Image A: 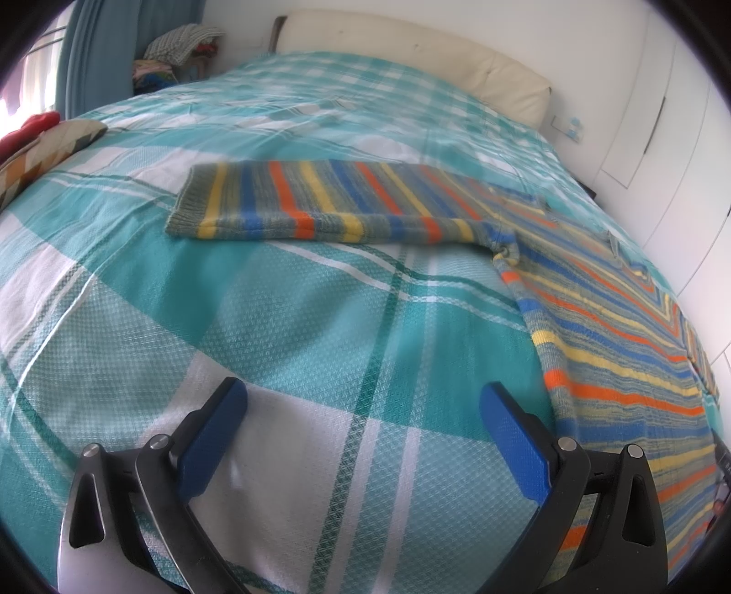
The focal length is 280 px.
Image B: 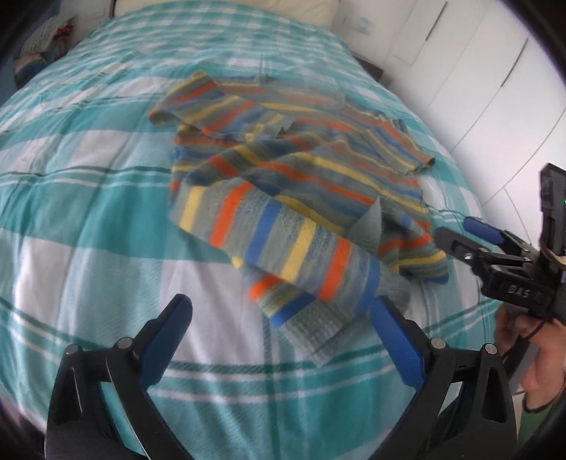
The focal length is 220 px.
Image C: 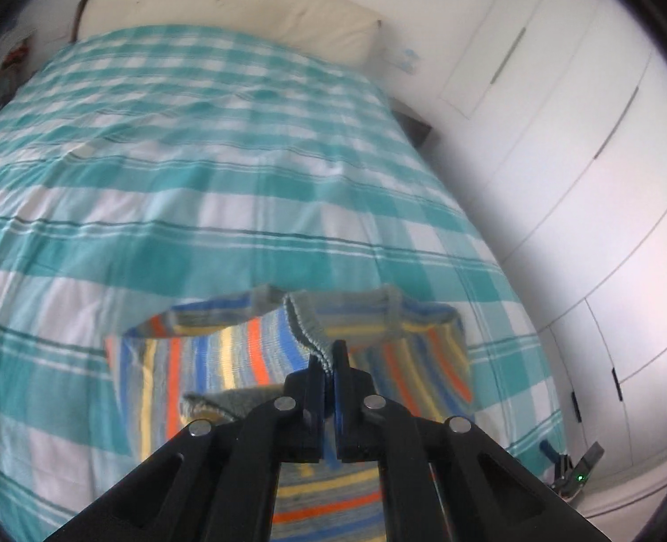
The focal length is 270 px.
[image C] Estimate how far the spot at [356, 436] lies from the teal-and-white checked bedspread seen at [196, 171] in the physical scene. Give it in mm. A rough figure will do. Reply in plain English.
Roughly 427 mm in a straight line.
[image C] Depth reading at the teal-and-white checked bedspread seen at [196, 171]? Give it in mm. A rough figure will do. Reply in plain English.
I'd estimate 371 mm.
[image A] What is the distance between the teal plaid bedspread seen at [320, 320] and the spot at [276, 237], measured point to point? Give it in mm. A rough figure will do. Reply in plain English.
It's about 57 mm.
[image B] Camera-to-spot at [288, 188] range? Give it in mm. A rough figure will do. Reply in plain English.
Around 204 mm.
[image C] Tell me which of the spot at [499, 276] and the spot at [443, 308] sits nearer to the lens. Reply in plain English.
The spot at [443, 308] sits closer.
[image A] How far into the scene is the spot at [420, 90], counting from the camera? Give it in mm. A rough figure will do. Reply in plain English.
The spot at [420, 90] sits about 998 mm away.
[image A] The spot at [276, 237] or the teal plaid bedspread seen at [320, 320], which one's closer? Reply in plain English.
It's the teal plaid bedspread seen at [320, 320].
